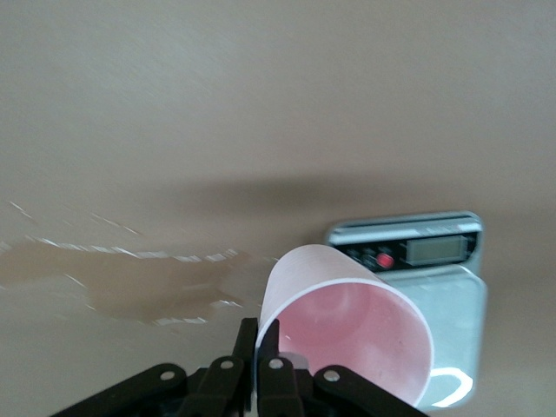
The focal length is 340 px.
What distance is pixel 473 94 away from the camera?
0.959 ft

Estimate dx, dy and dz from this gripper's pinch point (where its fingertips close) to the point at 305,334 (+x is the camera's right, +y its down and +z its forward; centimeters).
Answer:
(2.7, 1.9, 6.0)

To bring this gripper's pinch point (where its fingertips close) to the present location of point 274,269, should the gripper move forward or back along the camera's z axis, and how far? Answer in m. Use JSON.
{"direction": "forward", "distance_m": 0.053}

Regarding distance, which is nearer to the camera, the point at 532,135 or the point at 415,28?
the point at 415,28

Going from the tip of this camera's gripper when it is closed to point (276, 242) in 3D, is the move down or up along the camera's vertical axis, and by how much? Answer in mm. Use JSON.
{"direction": "up", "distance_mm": 35}

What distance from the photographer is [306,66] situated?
0.268 metres

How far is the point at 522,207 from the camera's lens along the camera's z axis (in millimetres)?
328

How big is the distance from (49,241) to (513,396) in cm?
51.3

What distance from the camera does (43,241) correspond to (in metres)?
0.274

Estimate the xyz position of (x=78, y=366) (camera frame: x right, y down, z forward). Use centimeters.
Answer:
(-18.6, 14.1, 30.6)

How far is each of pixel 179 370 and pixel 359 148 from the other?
0.761ft

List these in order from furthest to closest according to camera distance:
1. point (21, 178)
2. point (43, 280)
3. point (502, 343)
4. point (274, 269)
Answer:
point (502, 343), point (43, 280), point (21, 178), point (274, 269)

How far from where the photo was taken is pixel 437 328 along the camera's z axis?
0.309 metres

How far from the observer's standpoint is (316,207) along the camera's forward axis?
299 mm

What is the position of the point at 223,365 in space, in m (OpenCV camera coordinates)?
(-0.020, 0.053, 0.117)

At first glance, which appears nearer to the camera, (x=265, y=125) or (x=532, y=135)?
(x=265, y=125)

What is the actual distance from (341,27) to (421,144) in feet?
0.394

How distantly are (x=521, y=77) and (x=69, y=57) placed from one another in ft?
1.216

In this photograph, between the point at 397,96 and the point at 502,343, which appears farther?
the point at 502,343

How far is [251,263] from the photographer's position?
30.4 centimetres

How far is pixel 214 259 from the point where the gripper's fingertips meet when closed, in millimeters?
144

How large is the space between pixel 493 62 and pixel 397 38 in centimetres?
9.0

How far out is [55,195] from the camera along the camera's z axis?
26.6 cm

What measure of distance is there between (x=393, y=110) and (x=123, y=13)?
0.222 meters

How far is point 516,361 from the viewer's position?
37.7 cm

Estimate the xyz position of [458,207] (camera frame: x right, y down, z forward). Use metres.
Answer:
(0.169, -0.005, 0.318)

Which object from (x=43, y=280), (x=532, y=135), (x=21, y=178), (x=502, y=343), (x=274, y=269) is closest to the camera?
(x=274, y=269)
